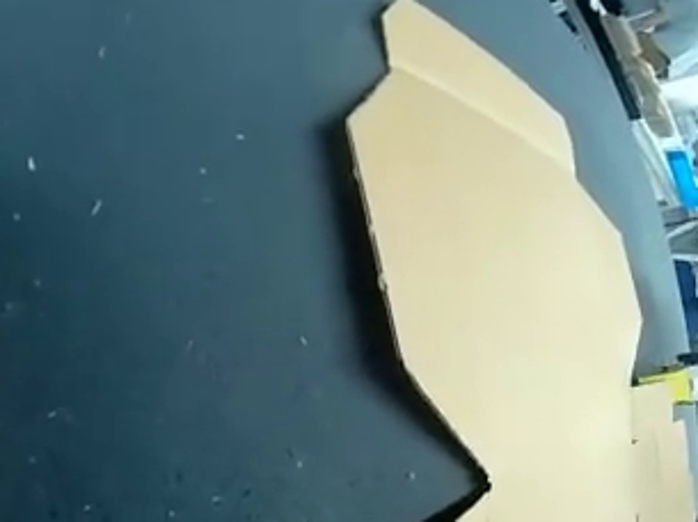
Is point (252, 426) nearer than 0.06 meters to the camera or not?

Nope

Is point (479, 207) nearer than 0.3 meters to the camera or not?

Yep

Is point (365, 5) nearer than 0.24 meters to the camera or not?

Yep

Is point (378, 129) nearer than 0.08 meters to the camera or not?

Nope

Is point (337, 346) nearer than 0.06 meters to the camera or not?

Nope

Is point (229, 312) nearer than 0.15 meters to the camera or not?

Yep

